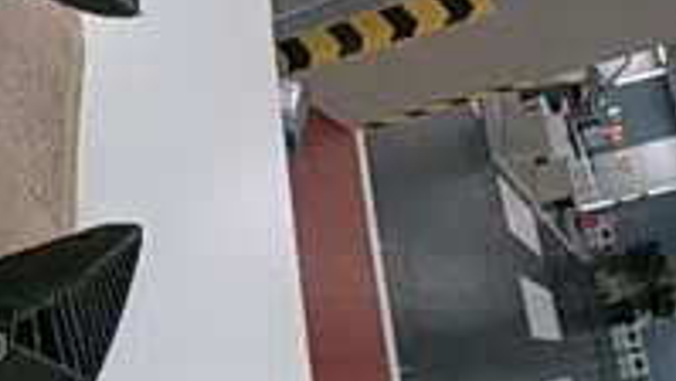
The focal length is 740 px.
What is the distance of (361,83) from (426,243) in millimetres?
1578

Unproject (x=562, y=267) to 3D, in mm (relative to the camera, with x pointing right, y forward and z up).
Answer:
(3247, 10567, -1098)

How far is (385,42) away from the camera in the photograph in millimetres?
2413

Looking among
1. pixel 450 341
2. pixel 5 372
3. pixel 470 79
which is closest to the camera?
pixel 5 372

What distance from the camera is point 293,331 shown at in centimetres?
49.4

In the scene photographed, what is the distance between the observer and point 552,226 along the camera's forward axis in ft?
34.75

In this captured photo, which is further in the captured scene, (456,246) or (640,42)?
(456,246)

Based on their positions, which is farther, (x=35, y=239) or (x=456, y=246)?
(x=456, y=246)

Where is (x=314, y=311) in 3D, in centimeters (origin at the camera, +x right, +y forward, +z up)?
(-7.3, 254.5, -39.9)

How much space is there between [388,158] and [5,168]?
354.7 centimetres

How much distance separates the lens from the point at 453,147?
5.40 m

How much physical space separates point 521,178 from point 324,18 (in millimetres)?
6208

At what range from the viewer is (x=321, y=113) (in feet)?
9.86

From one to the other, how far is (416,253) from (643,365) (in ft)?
39.64

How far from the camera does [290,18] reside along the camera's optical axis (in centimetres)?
251.6

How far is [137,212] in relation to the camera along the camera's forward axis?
38.0cm

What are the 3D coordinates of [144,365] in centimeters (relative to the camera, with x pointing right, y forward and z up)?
(-8.8, 35.9, -8.0)

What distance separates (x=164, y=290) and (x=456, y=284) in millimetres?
4208

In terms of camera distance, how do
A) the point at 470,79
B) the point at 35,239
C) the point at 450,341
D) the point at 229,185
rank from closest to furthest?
1. the point at 35,239
2. the point at 229,185
3. the point at 470,79
4. the point at 450,341

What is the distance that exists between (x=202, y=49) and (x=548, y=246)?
949.5 centimetres

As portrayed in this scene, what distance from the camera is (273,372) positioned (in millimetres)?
461

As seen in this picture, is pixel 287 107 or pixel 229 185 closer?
pixel 229 185

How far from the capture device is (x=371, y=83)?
2.74 metres
